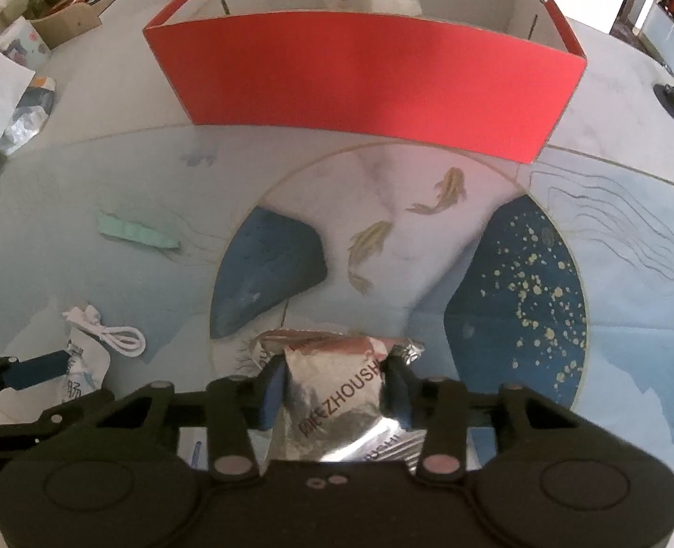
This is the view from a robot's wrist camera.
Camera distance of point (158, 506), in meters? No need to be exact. about 0.04 m
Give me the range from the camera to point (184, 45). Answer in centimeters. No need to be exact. about 17 cm
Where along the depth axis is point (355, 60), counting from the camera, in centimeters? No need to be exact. about 17 cm
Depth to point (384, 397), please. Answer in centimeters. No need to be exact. about 12 cm
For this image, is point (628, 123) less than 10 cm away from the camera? nope
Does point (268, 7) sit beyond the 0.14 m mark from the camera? yep
